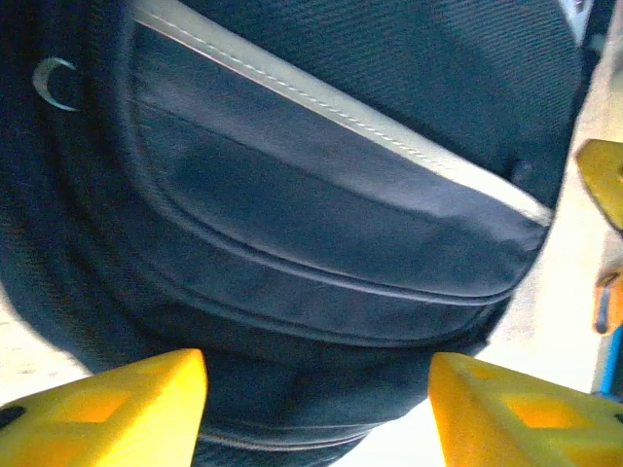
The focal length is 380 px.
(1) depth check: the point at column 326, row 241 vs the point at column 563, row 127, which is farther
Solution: point at column 563, row 127
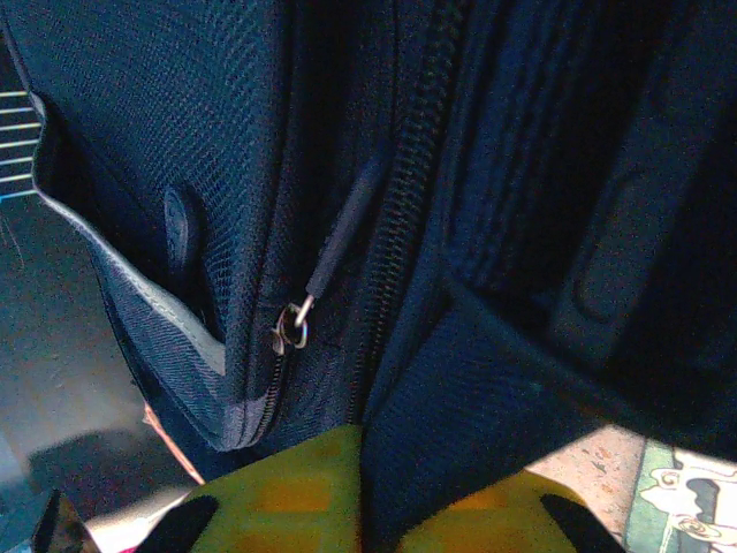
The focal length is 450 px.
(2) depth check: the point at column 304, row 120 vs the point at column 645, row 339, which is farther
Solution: point at column 304, row 120
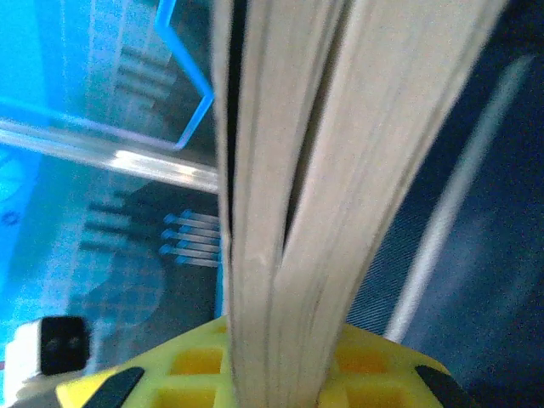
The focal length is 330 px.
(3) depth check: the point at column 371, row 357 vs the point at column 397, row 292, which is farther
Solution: point at column 397, row 292
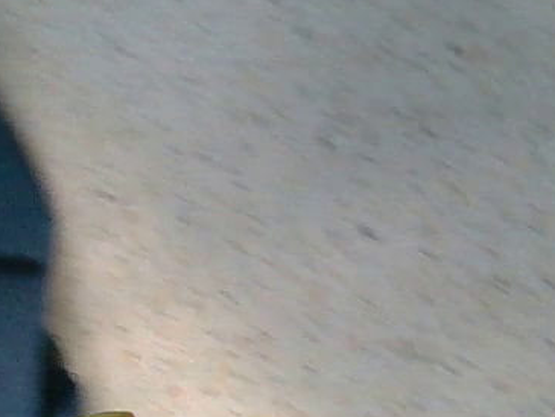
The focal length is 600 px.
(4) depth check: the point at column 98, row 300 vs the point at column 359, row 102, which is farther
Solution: point at column 98, row 300
